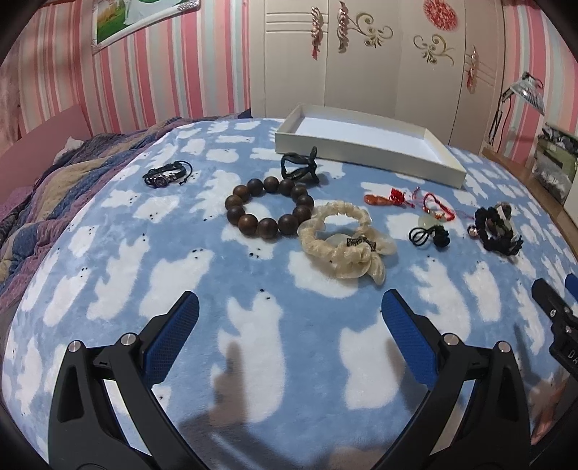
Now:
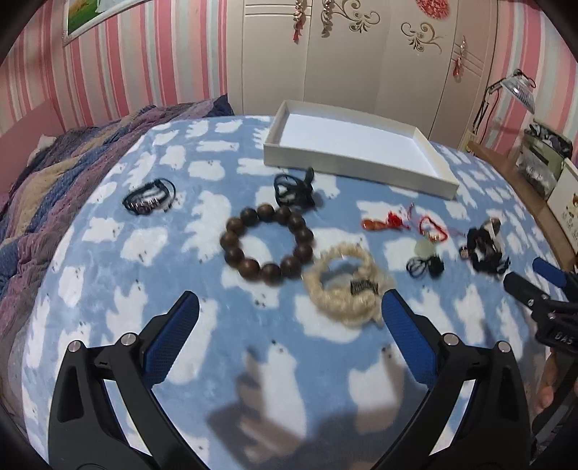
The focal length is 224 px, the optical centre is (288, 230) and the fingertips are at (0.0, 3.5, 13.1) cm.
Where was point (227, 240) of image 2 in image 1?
[231, 201]
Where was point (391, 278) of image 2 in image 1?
[391, 242]
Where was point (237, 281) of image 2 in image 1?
[236, 236]
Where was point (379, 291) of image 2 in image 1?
[377, 250]
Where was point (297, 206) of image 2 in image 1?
[302, 183]
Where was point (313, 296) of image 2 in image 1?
[305, 245]
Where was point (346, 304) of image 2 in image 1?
[338, 250]
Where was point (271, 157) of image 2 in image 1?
[282, 145]
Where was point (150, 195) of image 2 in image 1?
[168, 171]
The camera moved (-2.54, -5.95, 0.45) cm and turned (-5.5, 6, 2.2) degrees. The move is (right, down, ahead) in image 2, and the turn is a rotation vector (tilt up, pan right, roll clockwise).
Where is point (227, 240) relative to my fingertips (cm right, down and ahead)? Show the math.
In image 1: (231, 201)
Lens distortion: small
With the camera's turn undone = (231, 201) rotated by (5.5, -6, -2.2) degrees = (202, 180)
Parallax in y = 180 - 240 = -60 px
Pixels from centre = 180 - 230 = -50 px
Depth = (focal length * move down - pixels from centre * move ahead) / parallax = (224 * (-5.95) - (-50) * 0.45) / (-60) = (-1332.8 - (-22.5)) / (-60) = -1310.3 / (-60) = 21.8 cm
Right of the camera ~ -6.1 cm
Down from the camera ~ 1.0 cm
Offset = (right, down, depth) - fingertips = (-6.1, 1.0, 21.8) - (0.0, 3.5, 13.1) = (-6.1, -2.5, 8.7) cm
Between the fingers? no
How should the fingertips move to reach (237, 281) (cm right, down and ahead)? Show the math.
In image 1: (236, 236)
Lens distortion: small
With the camera's turn undone = (236, 236) rotated by (5.5, -6, -2.2) degrees = (210, 217)
Parallax in y = 217 - 281 = -64 px
Pixels from centre = 217 - 230 = -13 px
Depth = (focal length * move down - pixels from centre * move ahead) / parallax = (224 * (-5.95) - (-13) * 0.45) / (-64) = (-1332.8 - (-5.85)) / (-64) = -1326.95 / (-64) = 20.7 cm
Right of the camera ~ -4.9 cm
Down from the camera ~ 4.9 cm
Offset = (right, down, depth) - fingertips = (-4.9, 4.9, 20.7) - (0.0, 3.5, 13.1) = (-4.9, 1.4, 7.6) cm
Between the fingers? no
